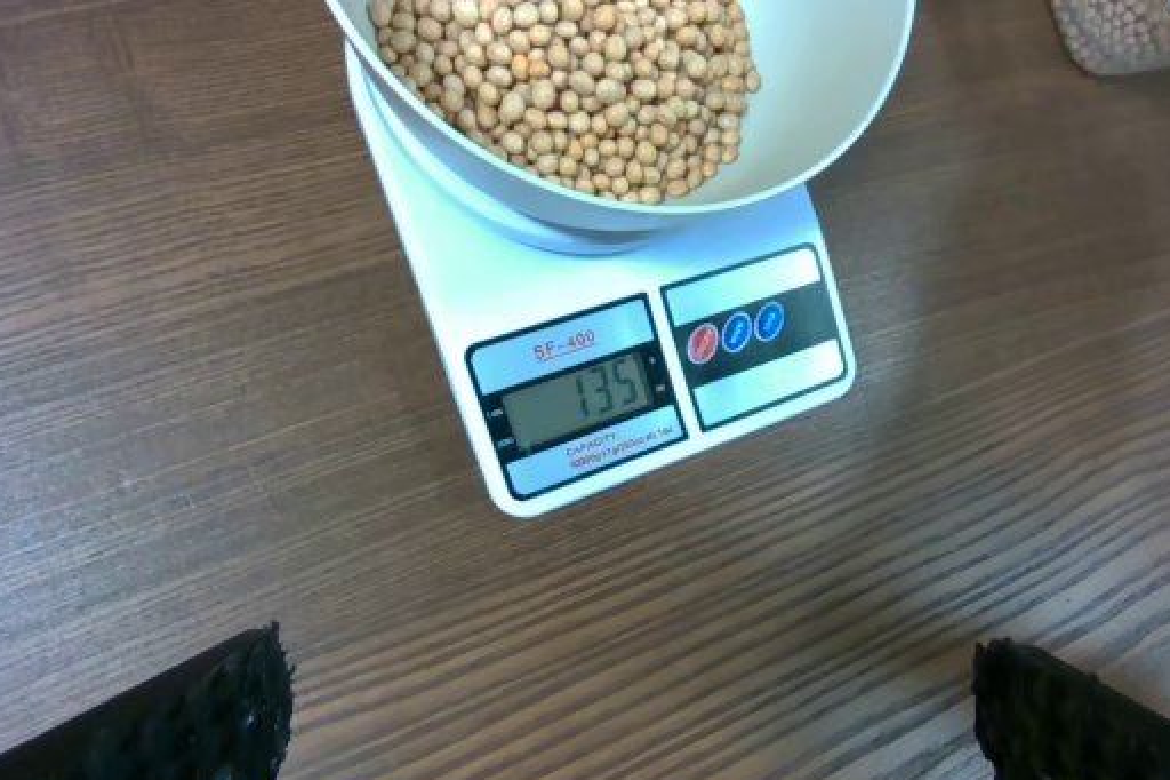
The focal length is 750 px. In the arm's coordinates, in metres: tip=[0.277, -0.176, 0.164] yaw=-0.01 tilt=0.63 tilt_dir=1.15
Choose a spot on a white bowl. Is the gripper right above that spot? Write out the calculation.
White bowl: pixel (828, 44)
Where the gripper would land: (510, 560)
Gap right in the picture ~ 0.085 m
Gap up in the picture ~ 0.165 m
Picture right, in the arm's axes = (cos(yaw), sin(yaw)) = (cos(-0.01), sin(-0.01)) = (1.000, -0.010)
Picture up, in the arm's axes = (-sin(yaw), cos(yaw)) = (0.010, 1.000)
Move = gap right * picture right + gap up * picture up = 0.085 * (1.000, -0.010) + 0.165 * (0.010, 1.000) = (0.087, 0.164) m
Goal = tip + move = (0.277, -0.176) + (0.087, 0.164) = (0.364, -0.012) m
Length of the move = sqrt(0.087**2 + 0.164**2) = 0.186 m
Lined up (within 0.02 m)? 0.186 >= 0.02, so no
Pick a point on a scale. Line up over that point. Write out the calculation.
Scale: pixel (645, 344)
Where the gripper would land: (510, 560)
Gap right in the picture ~ 0.042 m
Gap up in the picture ~ 0.076 m
Picture right, in the arm's axes = (cos(yaw), sin(yaw)) = (cos(-0.01), sin(-0.01)) = (1.000, -0.010)
Picture up, in the arm's axes = (-sin(yaw), cos(yaw)) = (0.010, 1.000)
Move = gap right * picture right + gap up * picture up = 0.042 * (1.000, -0.010) + 0.076 * (0.010, 1.000) = (0.043, 0.076) m
Goal = tip + move = (0.277, -0.176) + (0.043, 0.076) = (0.320, -0.100) m
Length of the move = sqrt(0.043**2 + 0.076**2) = 0.087 m
Lined up before the move (within 0.02 m)? 0.087 >= 0.02, so no
